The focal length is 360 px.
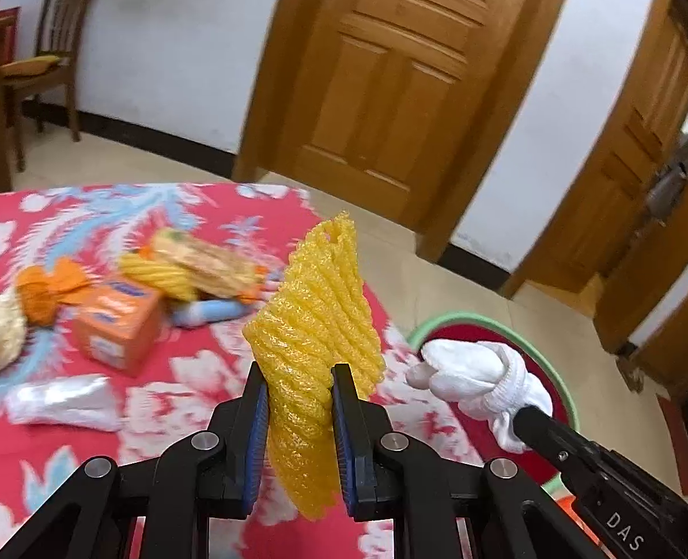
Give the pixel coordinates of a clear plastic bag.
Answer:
[64, 403]

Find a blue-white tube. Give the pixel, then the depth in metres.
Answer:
(211, 313), 0.256 metres

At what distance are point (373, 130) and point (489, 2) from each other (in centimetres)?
81.0

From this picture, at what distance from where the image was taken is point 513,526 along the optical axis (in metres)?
0.05

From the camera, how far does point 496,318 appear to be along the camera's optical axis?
4.742ft

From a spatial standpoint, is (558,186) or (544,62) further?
(558,186)

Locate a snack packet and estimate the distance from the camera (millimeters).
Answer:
[203, 264], 247 millimeters

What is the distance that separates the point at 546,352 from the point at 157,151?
2049 millimetres

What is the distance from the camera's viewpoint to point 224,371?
0.785 ft

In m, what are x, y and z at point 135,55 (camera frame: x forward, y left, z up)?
(1.177, 0.915, 1.039)

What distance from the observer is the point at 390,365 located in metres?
0.30

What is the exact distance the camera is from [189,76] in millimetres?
1243

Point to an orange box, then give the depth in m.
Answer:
(119, 322), 0.183 m

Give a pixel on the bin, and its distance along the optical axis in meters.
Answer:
(462, 322), 0.429 meters

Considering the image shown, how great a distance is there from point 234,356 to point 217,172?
144.9 cm

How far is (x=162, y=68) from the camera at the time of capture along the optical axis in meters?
1.22

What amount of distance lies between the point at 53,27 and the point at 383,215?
6.497 ft

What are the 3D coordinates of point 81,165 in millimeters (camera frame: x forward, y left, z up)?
(1232, 1175, 531)

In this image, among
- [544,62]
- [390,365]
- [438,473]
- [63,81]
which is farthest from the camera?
[63,81]

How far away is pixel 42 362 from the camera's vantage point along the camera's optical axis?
0.18 m

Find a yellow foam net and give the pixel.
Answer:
[318,325]

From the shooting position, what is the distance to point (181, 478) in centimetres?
5.9
